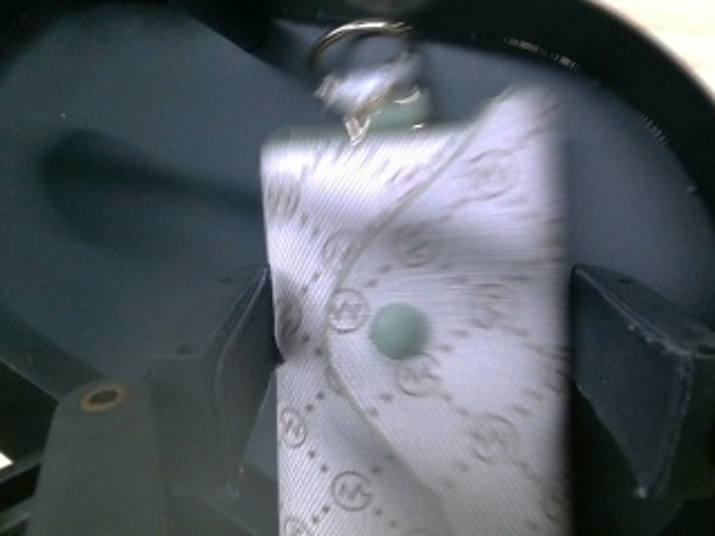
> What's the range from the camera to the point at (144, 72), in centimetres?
It's 16.7 centimetres away.
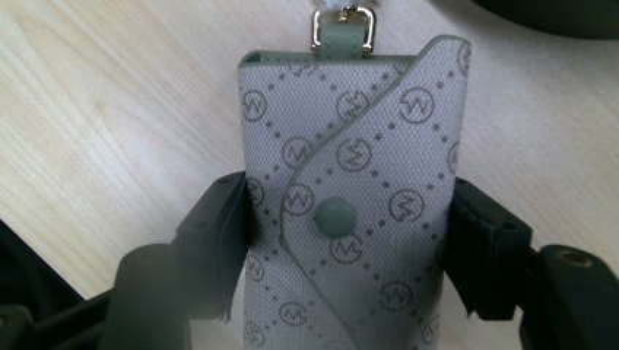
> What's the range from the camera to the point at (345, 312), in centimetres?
It's 7.7 centimetres away.
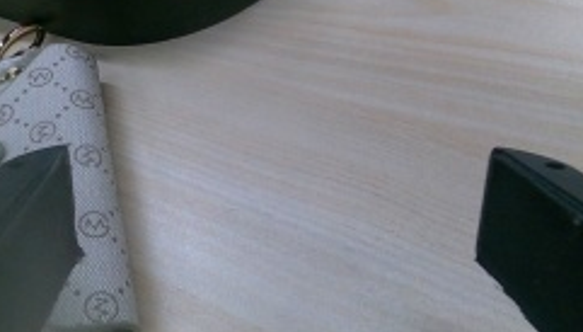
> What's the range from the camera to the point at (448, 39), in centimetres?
It's 19.0 centimetres away.
